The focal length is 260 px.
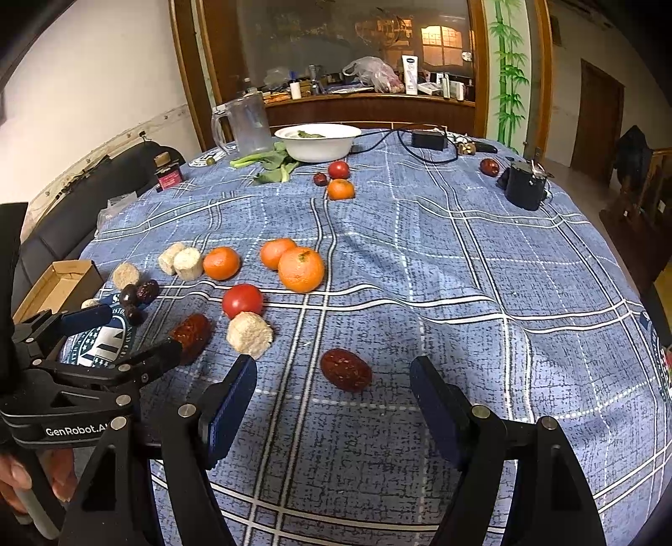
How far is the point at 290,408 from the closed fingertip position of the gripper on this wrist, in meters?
0.04

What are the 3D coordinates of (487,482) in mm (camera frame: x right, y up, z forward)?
(39, -48, 42)

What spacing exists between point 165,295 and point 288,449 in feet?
0.65

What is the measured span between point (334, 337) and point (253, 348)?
5.5 cm

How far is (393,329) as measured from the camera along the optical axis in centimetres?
16.3

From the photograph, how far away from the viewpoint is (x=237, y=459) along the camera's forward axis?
119 millimetres

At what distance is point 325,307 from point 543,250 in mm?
245

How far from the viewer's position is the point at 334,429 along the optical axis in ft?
0.43

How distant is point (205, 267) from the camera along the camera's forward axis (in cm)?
21.9

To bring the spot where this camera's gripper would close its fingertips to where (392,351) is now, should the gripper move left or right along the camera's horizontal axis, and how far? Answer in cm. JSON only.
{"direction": "right", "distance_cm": 3.7}

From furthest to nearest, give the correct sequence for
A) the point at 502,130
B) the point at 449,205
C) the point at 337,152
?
the point at 502,130 > the point at 337,152 > the point at 449,205

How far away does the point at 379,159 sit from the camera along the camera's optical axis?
1.313 feet

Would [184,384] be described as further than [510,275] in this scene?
No

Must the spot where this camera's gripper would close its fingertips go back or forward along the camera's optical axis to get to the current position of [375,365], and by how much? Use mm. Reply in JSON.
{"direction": "forward", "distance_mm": 27}

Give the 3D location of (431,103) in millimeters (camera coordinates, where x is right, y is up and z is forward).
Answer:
(349, 654, 679)

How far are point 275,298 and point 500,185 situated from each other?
0.36 metres

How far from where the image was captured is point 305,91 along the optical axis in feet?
2.87

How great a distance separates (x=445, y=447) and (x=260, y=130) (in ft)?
1.84

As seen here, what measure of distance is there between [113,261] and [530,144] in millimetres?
1314

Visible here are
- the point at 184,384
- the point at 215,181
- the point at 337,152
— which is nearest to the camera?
the point at 184,384

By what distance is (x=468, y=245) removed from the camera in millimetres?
226

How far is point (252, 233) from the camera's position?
27.7 cm

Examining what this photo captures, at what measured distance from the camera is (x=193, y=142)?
135.8 centimetres

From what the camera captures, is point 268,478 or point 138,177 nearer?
point 268,478

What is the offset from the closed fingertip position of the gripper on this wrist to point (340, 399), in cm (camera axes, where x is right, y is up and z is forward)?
(0.4, -2.8, 1.3)

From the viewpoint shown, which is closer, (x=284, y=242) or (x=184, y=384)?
(x=184, y=384)

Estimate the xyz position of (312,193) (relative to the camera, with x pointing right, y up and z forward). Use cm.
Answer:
(-2.6, 12.7, 32.4)
